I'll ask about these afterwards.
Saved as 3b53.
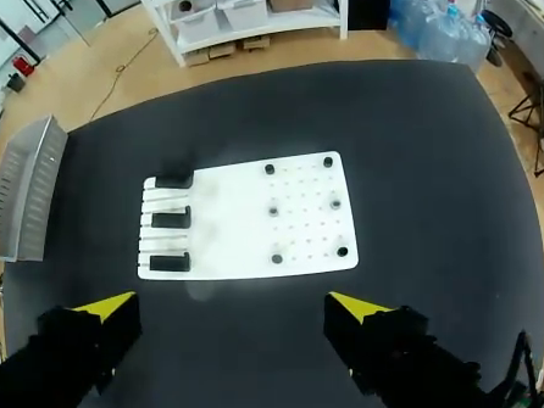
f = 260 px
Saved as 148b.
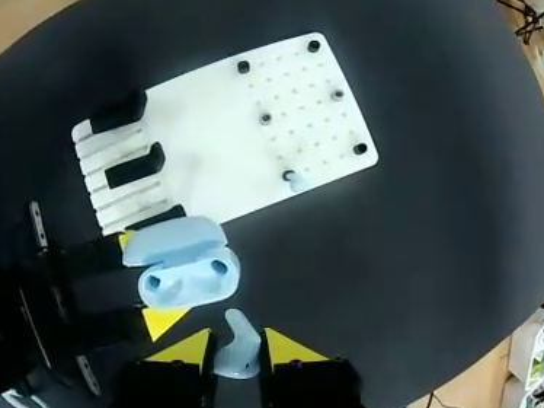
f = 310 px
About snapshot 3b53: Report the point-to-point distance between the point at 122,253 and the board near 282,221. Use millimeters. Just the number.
247
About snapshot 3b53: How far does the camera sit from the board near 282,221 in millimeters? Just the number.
326
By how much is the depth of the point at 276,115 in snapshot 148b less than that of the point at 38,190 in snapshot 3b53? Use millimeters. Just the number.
66
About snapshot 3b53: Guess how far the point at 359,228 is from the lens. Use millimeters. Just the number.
315
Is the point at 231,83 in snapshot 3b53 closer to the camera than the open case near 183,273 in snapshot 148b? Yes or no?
No.
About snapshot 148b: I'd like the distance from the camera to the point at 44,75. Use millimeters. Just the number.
279
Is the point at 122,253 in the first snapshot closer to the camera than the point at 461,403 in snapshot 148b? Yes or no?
Yes.
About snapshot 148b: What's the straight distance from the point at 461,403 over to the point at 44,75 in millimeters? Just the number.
1862
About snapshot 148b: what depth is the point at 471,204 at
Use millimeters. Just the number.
329
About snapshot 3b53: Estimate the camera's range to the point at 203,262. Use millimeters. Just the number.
321
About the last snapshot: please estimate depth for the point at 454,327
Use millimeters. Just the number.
331
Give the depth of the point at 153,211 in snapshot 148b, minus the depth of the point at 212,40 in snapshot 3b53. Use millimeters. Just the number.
-1102
